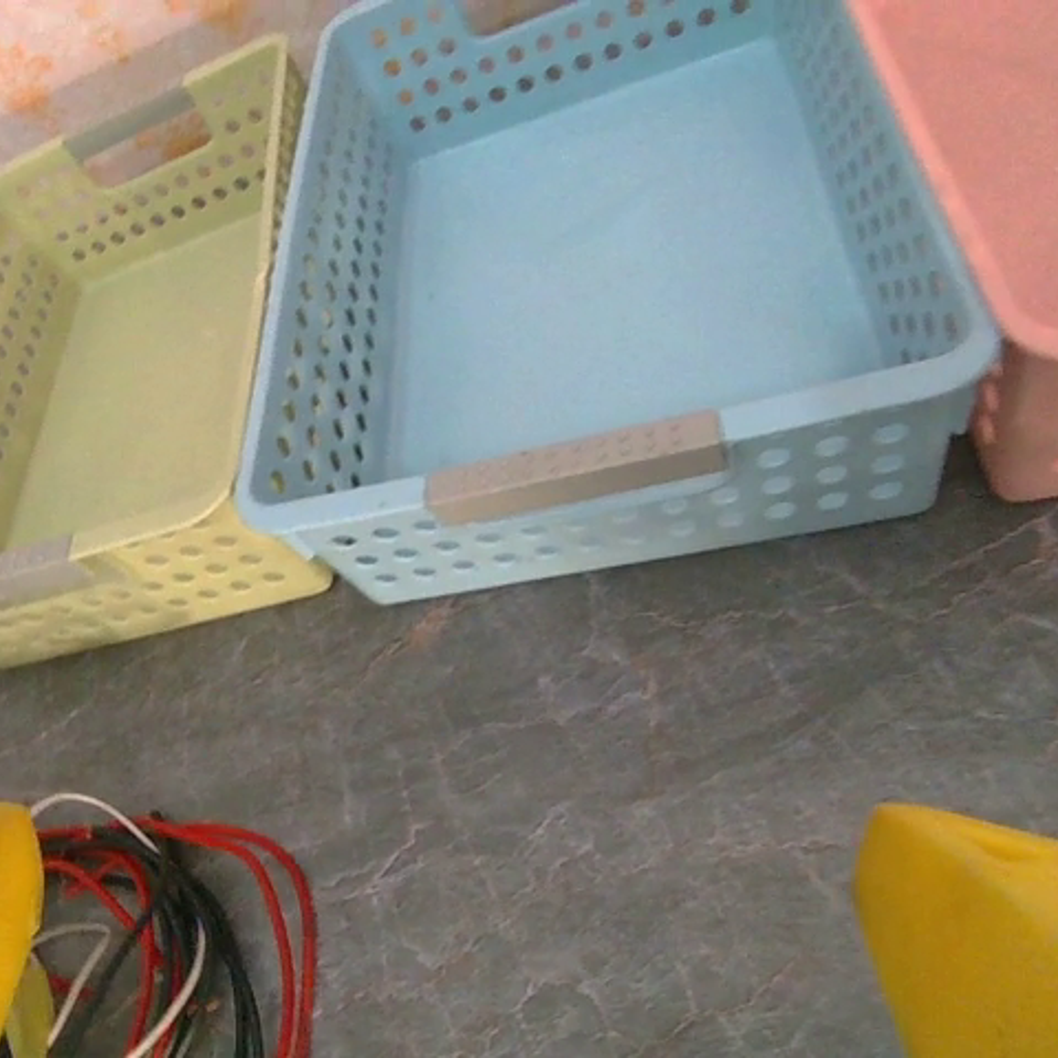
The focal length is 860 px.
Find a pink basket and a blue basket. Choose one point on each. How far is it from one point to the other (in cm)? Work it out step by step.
Pink basket: pixel (1017, 93), depth ≈ 32.8 cm
Blue basket: pixel (624, 296), depth ≈ 35.6 cm
Offset in the image plane ≈ 16.2 cm
Depth offset = 35.6 − 32.8 = 2.8 cm
Total distance = √(offset in the image plane² + depth offset²) = √(16.2² + 2.8²) = 16.4 cm
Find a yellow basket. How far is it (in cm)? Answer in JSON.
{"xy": [31, 508], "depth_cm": 44.2}
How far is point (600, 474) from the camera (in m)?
0.220
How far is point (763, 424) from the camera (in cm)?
20.7
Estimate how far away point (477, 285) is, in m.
0.394
